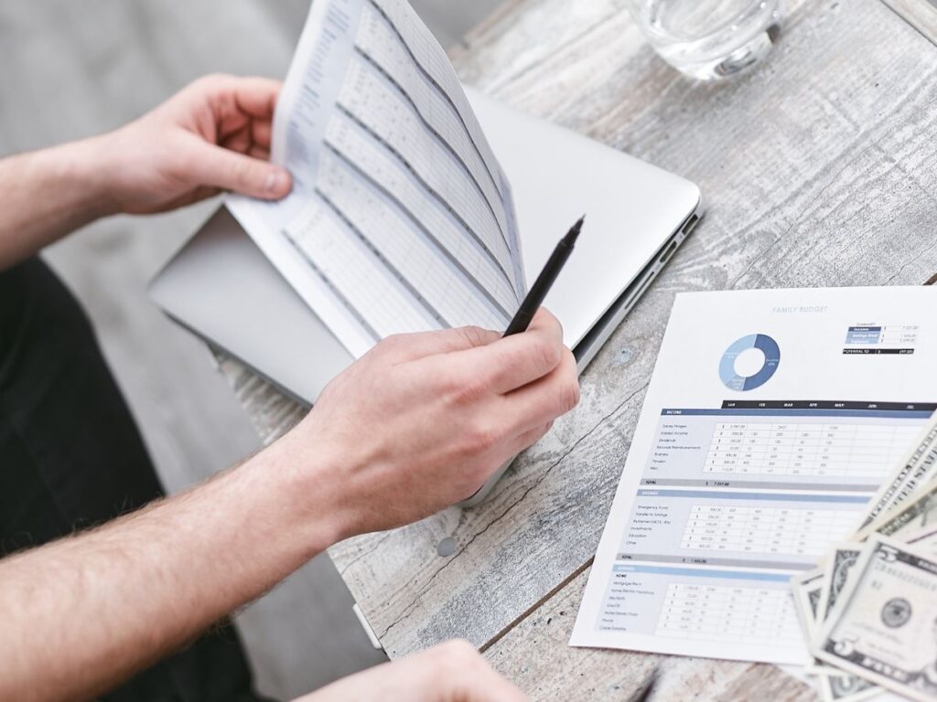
Measure the width of the silver laptop seen at 543,213 from the image.
13.9 inches
Quick check: width of the black pen seen at 544,281?
0.4 inches
What's nearer the camera in this picture, the silver laptop seen at 543,213 or the black pen seen at 544,281?
The black pen
